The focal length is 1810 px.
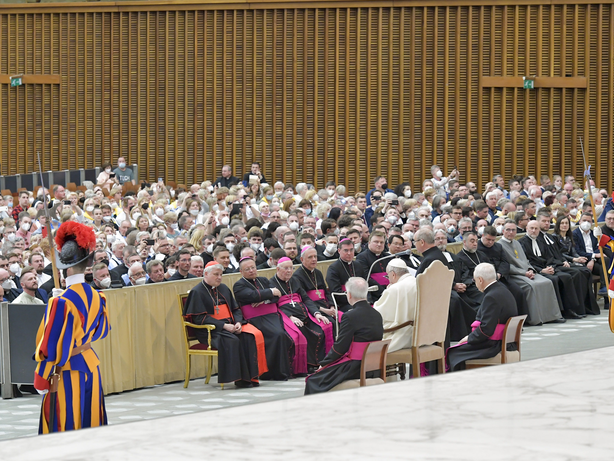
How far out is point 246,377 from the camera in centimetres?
1619

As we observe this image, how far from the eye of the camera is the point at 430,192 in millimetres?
30233

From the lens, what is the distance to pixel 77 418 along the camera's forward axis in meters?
10.1

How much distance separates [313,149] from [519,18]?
5554 millimetres

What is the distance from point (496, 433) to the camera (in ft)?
17.0

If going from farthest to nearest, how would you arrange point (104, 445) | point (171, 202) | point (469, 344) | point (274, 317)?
point (171, 202) → point (274, 317) → point (469, 344) → point (104, 445)

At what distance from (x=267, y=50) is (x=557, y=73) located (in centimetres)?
650

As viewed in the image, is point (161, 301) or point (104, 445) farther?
point (161, 301)

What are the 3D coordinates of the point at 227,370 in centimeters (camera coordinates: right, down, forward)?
(-70, 123, 1595)

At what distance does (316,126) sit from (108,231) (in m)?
15.9

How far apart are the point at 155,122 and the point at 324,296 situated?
896 inches

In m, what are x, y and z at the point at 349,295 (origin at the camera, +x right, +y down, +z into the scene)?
(0.31, 0.47, 13.14)

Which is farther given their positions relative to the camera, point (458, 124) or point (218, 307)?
point (458, 124)

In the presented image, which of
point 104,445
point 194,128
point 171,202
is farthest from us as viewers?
point 194,128

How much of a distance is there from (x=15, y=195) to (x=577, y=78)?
1112 cm

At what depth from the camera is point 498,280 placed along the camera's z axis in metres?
17.4

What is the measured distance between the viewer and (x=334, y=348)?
1298 centimetres

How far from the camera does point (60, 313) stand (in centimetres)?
992

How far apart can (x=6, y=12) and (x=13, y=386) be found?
2740 centimetres

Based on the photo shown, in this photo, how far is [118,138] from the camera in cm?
4132

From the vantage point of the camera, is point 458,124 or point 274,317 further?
point 458,124

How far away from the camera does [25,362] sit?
50.9ft

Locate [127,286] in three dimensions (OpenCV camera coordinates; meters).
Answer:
(-1.77, 0.54, 17.77)
